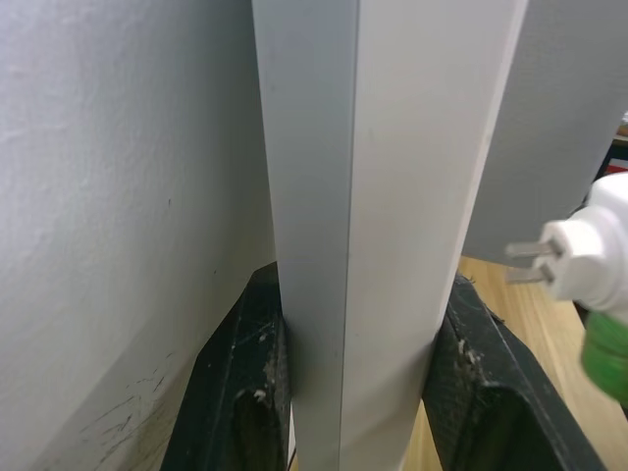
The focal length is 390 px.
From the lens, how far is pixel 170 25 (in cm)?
6.2

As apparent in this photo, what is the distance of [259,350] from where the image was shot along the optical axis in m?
0.062

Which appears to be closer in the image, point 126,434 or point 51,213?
point 51,213

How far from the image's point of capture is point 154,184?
0.069 meters

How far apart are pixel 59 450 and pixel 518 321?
1.577ft

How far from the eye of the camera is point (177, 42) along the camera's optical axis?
2.46 inches

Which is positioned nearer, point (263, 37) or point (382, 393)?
point (263, 37)

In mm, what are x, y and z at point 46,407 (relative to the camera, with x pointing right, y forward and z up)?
(-46, 65, -29)

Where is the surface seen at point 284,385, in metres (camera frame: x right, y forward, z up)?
(-0.005, 0.069, -0.027)

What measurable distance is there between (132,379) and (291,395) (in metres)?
0.033

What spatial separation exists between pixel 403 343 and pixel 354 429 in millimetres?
25

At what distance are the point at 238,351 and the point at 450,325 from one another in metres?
0.036

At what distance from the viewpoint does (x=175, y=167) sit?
0.072 m

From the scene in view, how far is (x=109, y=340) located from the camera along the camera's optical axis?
2.83 inches

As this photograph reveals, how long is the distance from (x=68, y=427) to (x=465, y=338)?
7.2 centimetres

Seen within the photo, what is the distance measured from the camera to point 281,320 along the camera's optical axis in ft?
0.227

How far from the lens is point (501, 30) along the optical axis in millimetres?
48

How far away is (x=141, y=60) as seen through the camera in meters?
0.062

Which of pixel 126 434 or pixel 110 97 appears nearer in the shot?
pixel 110 97

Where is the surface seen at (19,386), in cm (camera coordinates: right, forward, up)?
(-4.6, 6.0, -2.4)

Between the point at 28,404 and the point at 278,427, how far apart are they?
0.133 ft
